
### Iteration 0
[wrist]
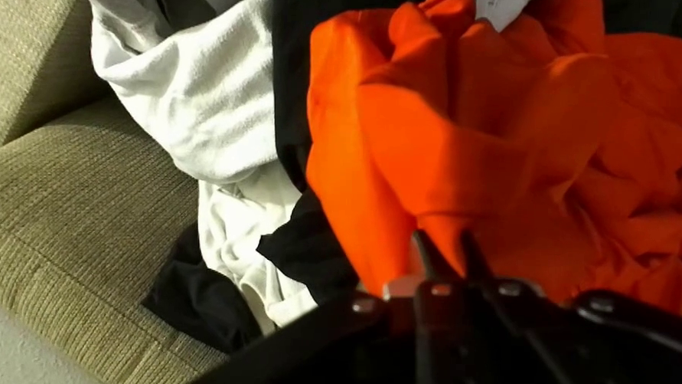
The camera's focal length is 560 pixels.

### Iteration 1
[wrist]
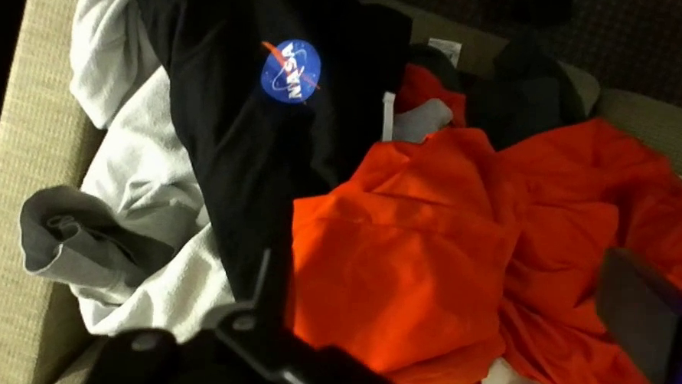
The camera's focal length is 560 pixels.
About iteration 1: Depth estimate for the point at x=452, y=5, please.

around 1.217 metres

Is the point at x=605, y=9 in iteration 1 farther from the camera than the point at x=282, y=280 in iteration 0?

yes

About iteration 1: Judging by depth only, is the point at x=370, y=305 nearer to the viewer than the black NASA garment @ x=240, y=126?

yes

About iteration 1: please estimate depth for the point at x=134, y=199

around 0.629 metres

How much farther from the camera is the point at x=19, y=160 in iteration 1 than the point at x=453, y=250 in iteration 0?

0.500 metres

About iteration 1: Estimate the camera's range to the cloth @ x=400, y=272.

around 0.433 metres

